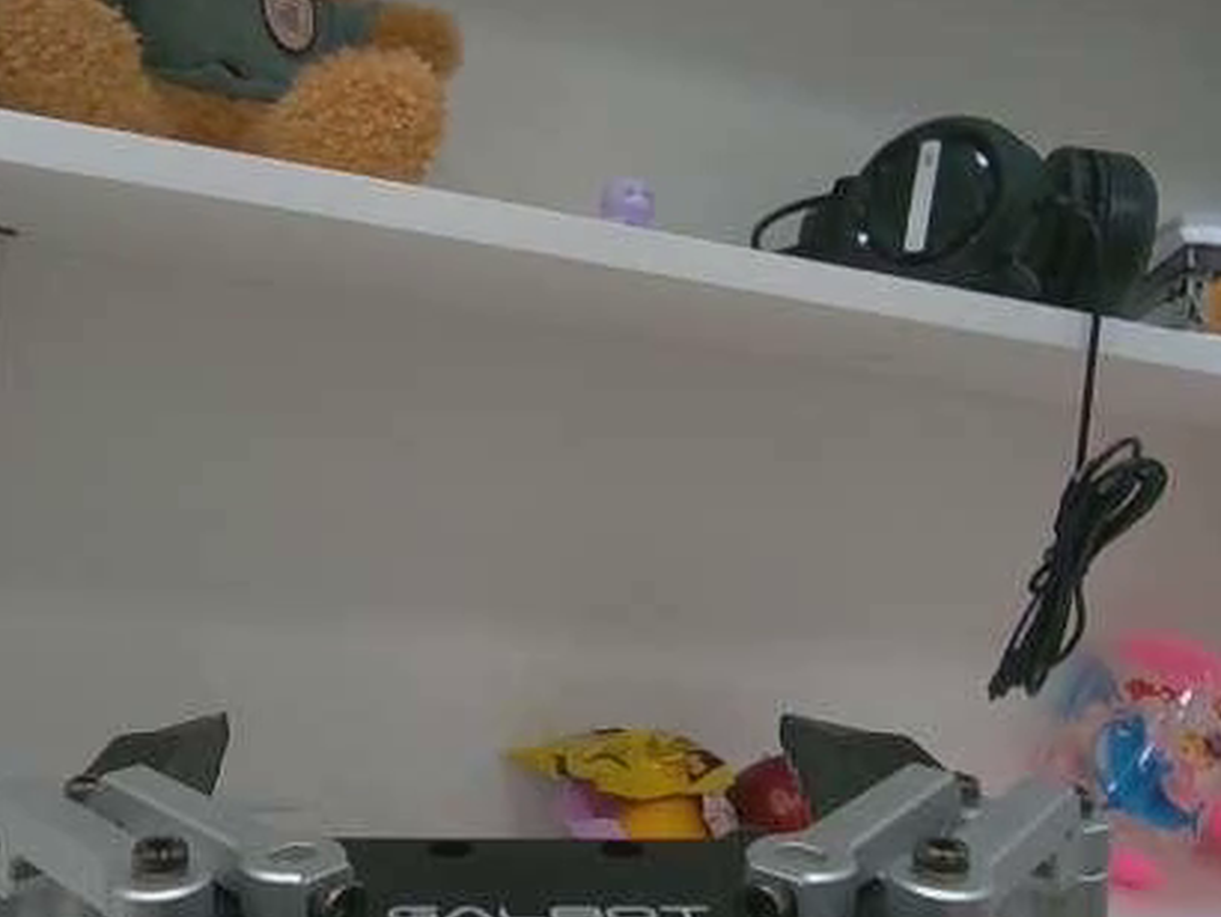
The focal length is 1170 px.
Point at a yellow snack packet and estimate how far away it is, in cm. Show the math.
Location: (638, 766)
Opposite edges: (528, 765), (728, 765)
Apparent span = 728 − 528 = 200 px
Actual span ≈ 12.0 cm
Depth = focal length × actual span ÷ apparent span = 1170 × 12.0 ÷ 200 = 70.2 cm
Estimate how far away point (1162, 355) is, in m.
0.57
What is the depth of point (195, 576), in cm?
67.8
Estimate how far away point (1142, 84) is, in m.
0.85
